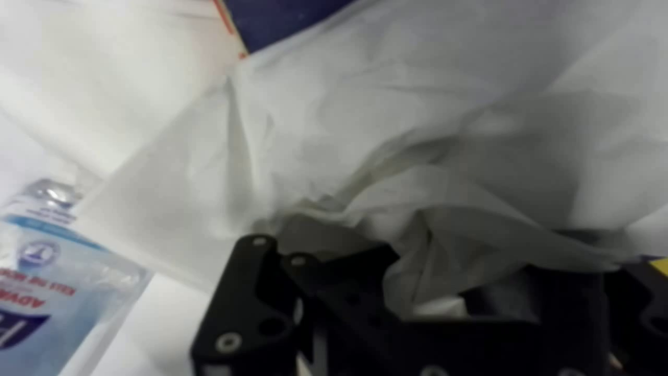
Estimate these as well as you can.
depth of the cover seen at (282, 18)
[metres] No need to be exact.
Answer: Estimated at 0.13 m.
Guess how far the napkin seen at (375, 105) is from the lens. [metres] No need to be exact.
Answer: Approximately 0.13 m.
Is the point at (52, 175) less than 0.1 m away from where the picture was taken? Return a boolean.
Answer: false
How far are the cover seen at (282, 18) and the point at (52, 175) from each other (metres)? No need to be exact.
Answer: Somewhere around 0.14 m.
Checking: how far is the point at (412, 207) from my camera right now (metres)? No need to be exact.
Answer: I'd say 0.13 m.
